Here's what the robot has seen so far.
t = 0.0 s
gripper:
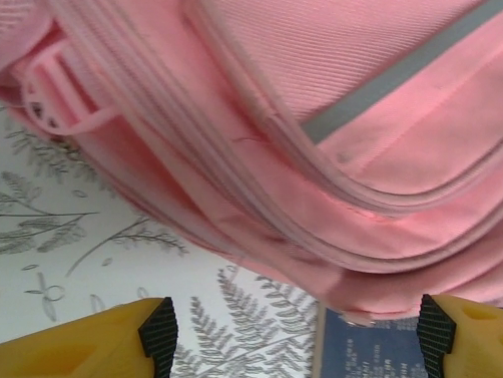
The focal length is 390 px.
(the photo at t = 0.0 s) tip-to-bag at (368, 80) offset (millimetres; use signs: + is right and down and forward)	(31, -33, 99)
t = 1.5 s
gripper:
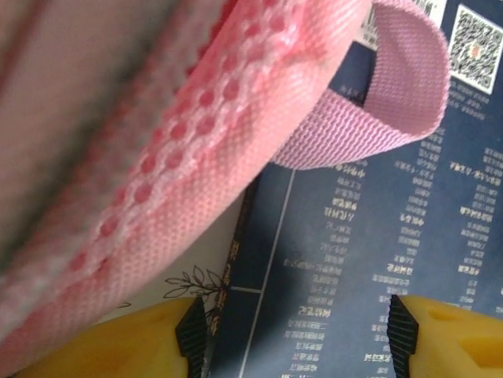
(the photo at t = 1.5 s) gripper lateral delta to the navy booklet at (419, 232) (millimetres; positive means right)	42
